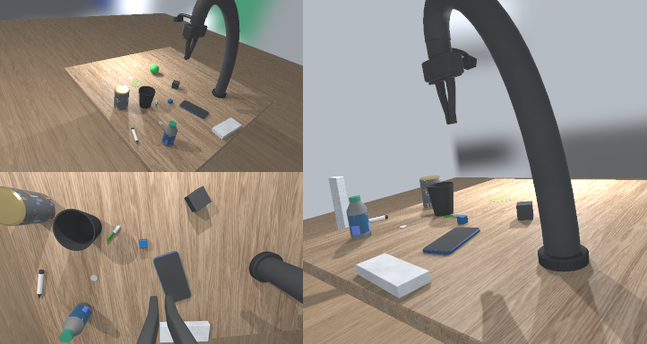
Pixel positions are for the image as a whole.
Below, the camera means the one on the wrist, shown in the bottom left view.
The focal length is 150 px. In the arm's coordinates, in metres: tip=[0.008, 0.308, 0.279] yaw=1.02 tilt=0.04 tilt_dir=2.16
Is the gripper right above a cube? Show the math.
Cube: at (143, 243)
Spot straight below the gripper: (152, 247)
Gap right in the picture ≈ -0.027 m
Gap up in the picture ≈ 0.017 m
Picture right, in the arm's axes = (cos(yaw), sin(yaw)) = (cos(1.02), sin(1.02)) = (0.523, 0.852)
Picture up, in the arm's axes = (-sin(yaw), cos(yaw)) = (-0.852, 0.523)
Move = gap right × picture right + gap up × picture up = -0.027 × (0.523, 0.852) + 0.017 × (-0.852, 0.523) = (-0.029, -0.014) m
Goal = tip + move = (0.008, 0.308) + (-0.029, -0.014) = (-0.021, 0.294) m
Length of the move = √((-0.029)² + (-0.014)²) = 0.032 m
Lined up (within 0.02 m)? 0.032 ≥ 0.02, so no
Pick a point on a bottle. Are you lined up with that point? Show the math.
Bottle: at (75, 322)
Spot straight below the gripper: (152, 247)
Gap right in the picture ≈ -0.208 m
Gap up in the picture ≈ -0.176 m
Picture right, in the arm's axes = (cos(yaw), sin(yaw)) = (cos(1.02), sin(1.02)) = (0.523, 0.852)
Picture up, in the arm's axes = (-sin(yaw), cos(yaw)) = (-0.852, 0.523)
Move = gap right × picture right + gap up × picture up = -0.208 × (0.523, 0.852) + (-0.176) × (-0.852, 0.523) = (0.041, -0.269) m
Goal = tip + move = (0.008, 0.308) + (0.041, -0.269) = (0.049, 0.039) m
Length of the move = √(0.041² + (-0.269)²) = 0.272 m
Lined up (within 0.02 m)? 0.272 ≥ 0.02, so no
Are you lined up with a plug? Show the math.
Plug: at (114, 233)
Spot straight below the gripper: (152, 247)
Gap right in the picture ≈ -0.104 m
Gap up in the picture ≈ 0.045 m
Picture right, in the arm's axes = (cos(yaw), sin(yaw)) = (cos(1.02), sin(1.02)) = (0.523, 0.852)
Picture up, in the arm's axes = (-sin(yaw), cos(yaw)) = (-0.852, 0.523)
Move = gap right × picture right + gap up × picture up = -0.104 × (0.523, 0.852) + 0.045 × (-0.852, 0.523) = (-0.093, -0.065) m
Goal = tip + move = (0.008, 0.308) + (-0.093, -0.065) = (-0.085, 0.243) m
Length of the move = √((-0.093)² + (-0.065)²) = 0.113 m
Lined up (within 0.02 m)? 0.113 ≥ 0.02, so no
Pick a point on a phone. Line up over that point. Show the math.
Phone: at (172, 276)
Spot straight below the gripper: (152, 247)
Gap right in the picture ≈ 0.056 m
Gap up in the picture ≈ -0.085 m
Picture right, in the arm's axes = (cos(yaw), sin(yaw)) = (cos(1.02), sin(1.02)) = (0.523, 0.852)
Picture up, in the arm's axes = (-sin(yaw), cos(yaw)) = (-0.852, 0.523)
Move = gap right × picture right + gap up × picture up = 0.056 × (0.523, 0.852) + (-0.085) × (-0.852, 0.523) = (0.102, 0.003) m
Goal = tip + move = (0.008, 0.308) + (0.102, 0.003) = (0.110, 0.311) m
Length of the move = √(0.102² + 0.003²) = 0.102 m
Lined up already (within 0.02 m)? 0.102 ≥ 0.02, so no
